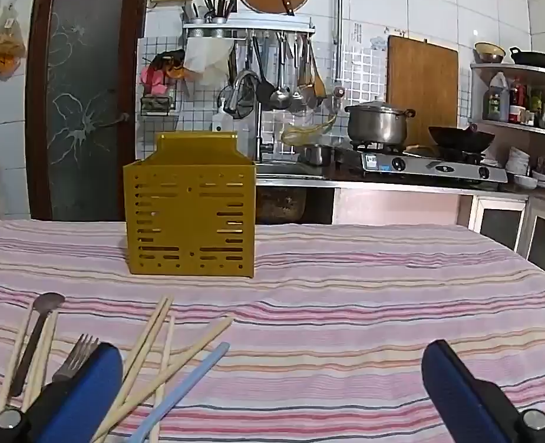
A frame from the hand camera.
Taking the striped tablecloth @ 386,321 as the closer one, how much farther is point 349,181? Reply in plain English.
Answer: With the striped tablecloth @ 386,321 set to zero depth, point 349,181 sits at 34.4 in.
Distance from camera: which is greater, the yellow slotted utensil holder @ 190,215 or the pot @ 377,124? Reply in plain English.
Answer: Of the yellow slotted utensil holder @ 190,215 and the pot @ 377,124, the camera is farther from the pot.
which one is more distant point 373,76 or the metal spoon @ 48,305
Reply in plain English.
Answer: For point 373,76 versus the metal spoon @ 48,305, the deeper object is point 373,76.
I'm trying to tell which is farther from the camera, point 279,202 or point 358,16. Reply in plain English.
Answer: Comparing point 279,202 with point 358,16, the object at greater depth is point 358,16.
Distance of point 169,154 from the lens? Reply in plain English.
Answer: Point 169,154 lies at roughly 18.0 in from the camera.
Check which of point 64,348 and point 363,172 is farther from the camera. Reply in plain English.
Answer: As for point 64,348 and point 363,172, the farther away is point 363,172.
